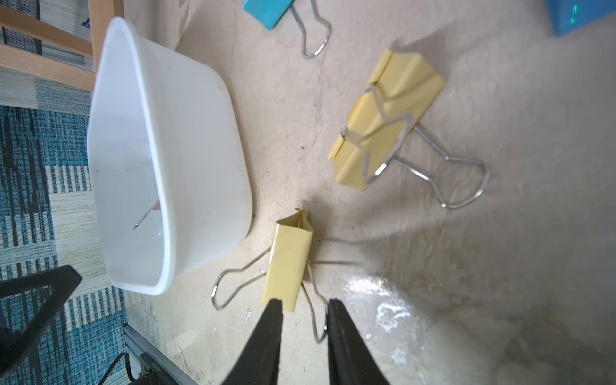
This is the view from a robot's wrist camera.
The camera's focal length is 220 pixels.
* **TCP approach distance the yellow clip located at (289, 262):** 1 inch
